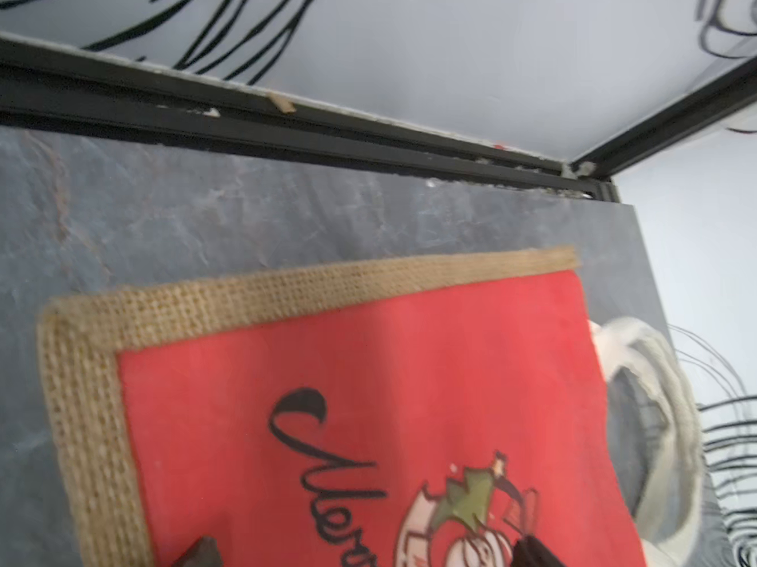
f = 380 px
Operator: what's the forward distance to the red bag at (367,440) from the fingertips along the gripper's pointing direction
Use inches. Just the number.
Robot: 1.6
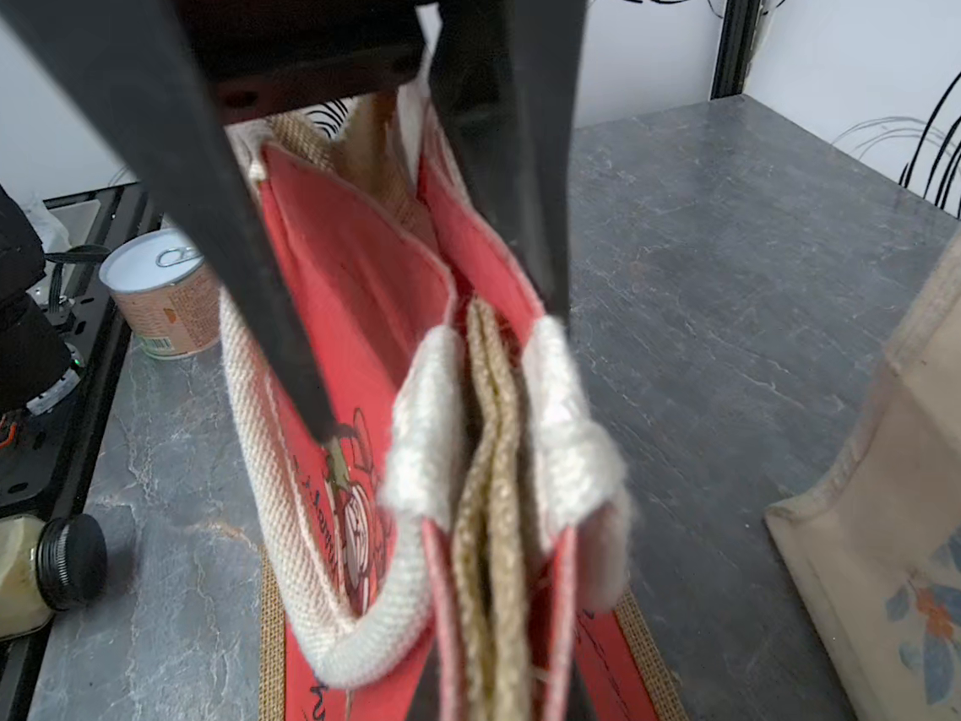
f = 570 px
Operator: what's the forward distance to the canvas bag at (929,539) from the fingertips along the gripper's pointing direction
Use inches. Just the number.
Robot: 4.2
